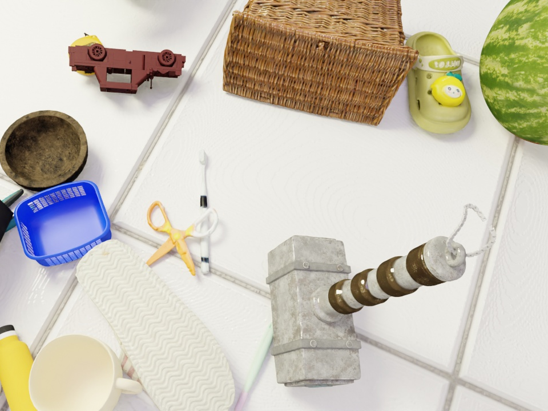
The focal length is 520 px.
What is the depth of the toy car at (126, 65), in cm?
78.9
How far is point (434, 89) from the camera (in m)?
0.760
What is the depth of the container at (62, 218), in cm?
70.6
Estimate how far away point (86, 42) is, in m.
0.816
